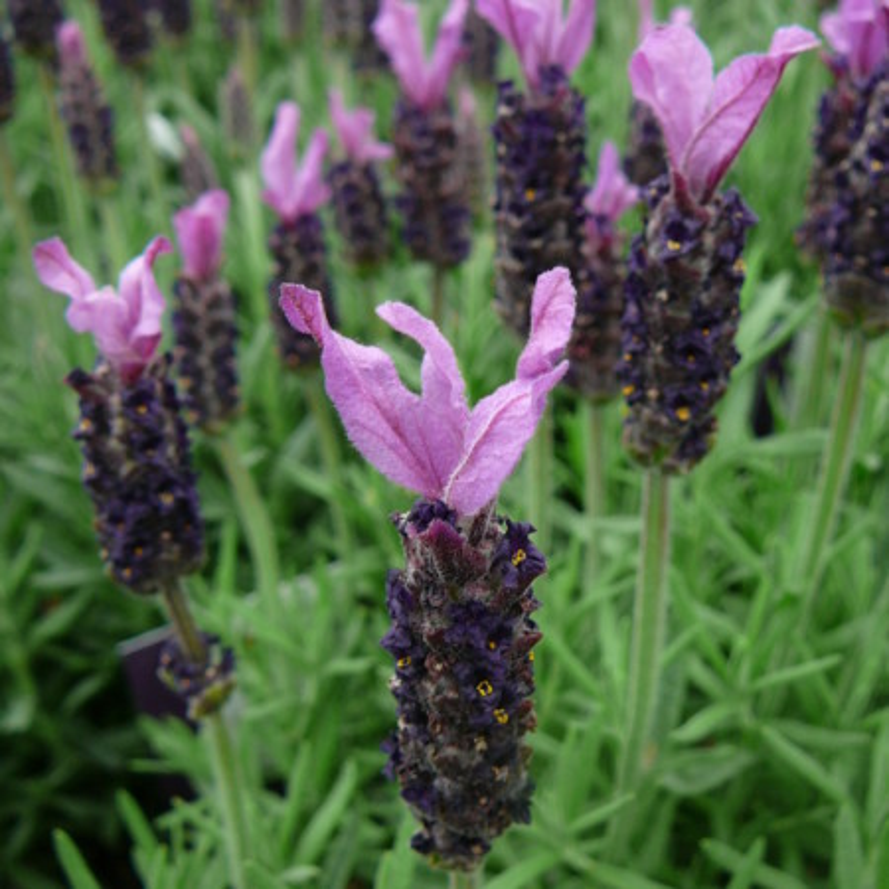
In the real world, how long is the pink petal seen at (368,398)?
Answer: 18 mm
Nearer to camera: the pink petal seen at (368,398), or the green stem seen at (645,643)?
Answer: The pink petal
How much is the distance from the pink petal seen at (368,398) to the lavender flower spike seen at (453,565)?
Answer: 14 mm
